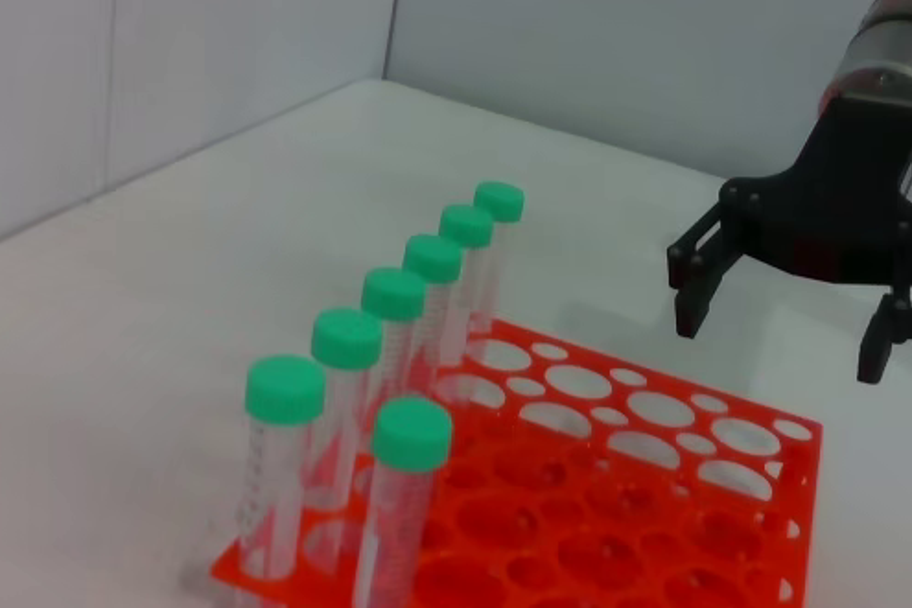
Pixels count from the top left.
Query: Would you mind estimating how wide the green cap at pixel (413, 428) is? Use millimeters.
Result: Around 20 millimeters across.
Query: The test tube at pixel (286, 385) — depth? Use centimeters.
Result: Roughly 29.6 centimeters.
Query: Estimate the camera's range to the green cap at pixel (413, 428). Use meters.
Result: 0.291 meters, roughly.
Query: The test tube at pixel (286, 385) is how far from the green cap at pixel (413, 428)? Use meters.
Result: About 0.036 meters, straight-line.
